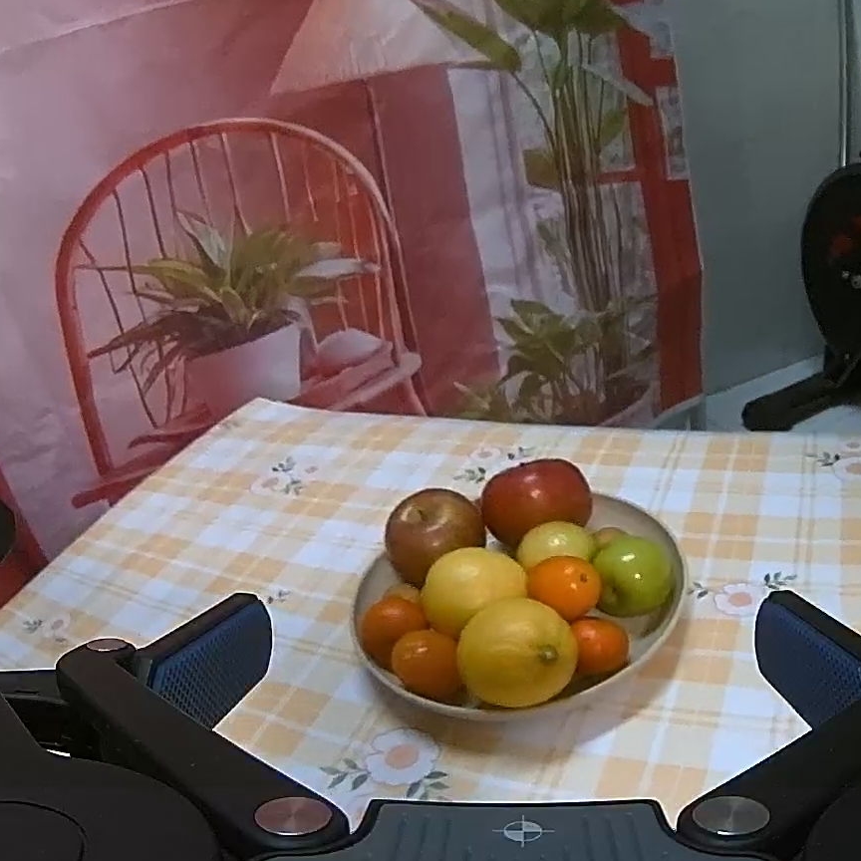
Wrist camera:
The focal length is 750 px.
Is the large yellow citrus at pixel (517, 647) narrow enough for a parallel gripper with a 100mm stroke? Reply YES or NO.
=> YES
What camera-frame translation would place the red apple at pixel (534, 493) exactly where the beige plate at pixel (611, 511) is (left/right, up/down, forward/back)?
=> right: 51mm / down: 15mm / forward: 30mm
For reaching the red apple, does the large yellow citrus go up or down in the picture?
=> up
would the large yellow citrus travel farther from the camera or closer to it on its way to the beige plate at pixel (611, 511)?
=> farther
